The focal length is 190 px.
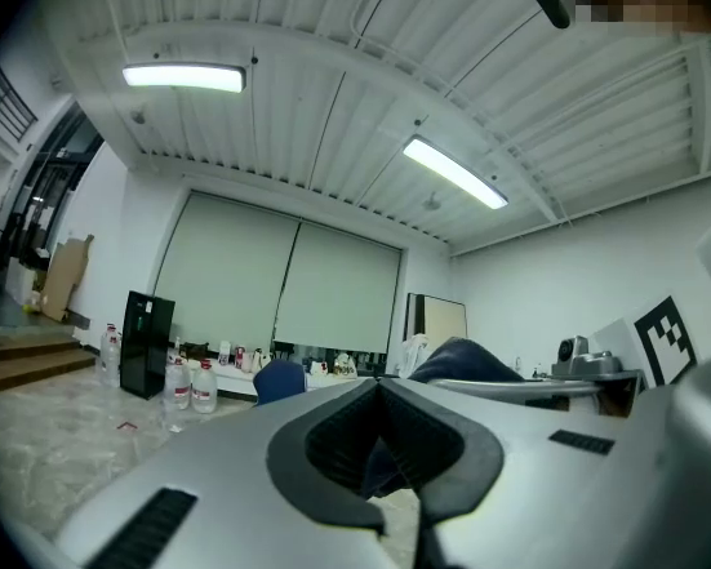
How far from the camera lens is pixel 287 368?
4.969ft

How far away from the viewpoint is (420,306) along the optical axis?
2.886 meters

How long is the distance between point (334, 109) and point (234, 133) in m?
1.256

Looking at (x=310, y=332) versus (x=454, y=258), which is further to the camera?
(x=454, y=258)

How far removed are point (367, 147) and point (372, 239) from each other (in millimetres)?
1595

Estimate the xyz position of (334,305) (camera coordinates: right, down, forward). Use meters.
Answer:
(-0.311, 0.308, 2.897)

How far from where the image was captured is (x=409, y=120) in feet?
4.461

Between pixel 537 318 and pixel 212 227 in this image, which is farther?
pixel 212 227

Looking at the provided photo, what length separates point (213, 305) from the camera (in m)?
2.360

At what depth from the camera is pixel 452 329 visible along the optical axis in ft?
9.185

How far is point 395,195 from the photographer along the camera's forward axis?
246.3 cm

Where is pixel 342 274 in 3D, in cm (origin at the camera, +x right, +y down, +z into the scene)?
(-20.1, -16.0, 300.0)

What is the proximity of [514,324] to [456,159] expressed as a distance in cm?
225.2

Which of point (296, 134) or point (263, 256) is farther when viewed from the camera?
point (263, 256)

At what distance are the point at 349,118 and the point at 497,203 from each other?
1.636 meters

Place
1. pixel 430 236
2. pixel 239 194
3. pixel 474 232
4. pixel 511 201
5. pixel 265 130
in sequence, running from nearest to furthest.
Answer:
pixel 265 130
pixel 511 201
pixel 239 194
pixel 474 232
pixel 430 236

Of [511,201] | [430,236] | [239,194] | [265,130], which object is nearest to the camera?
[265,130]

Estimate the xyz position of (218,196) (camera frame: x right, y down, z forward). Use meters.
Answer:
(-2.075, -1.305, 2.508)

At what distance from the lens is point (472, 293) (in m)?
2.939

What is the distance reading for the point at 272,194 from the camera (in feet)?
8.290

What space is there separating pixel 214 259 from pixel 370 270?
2.335 m

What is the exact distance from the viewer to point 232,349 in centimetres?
237.0

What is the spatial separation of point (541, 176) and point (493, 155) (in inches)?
31.30
